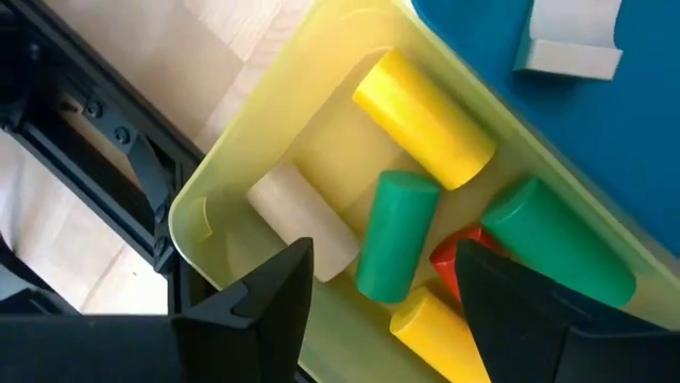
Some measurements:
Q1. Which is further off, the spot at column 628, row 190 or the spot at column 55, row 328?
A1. the spot at column 628, row 190

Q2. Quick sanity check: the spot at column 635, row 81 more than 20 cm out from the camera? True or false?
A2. false

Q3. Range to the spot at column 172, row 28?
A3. 19.0 cm

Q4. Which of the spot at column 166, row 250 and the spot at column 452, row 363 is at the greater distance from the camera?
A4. the spot at column 452, row 363

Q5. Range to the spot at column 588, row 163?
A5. 15.5 cm

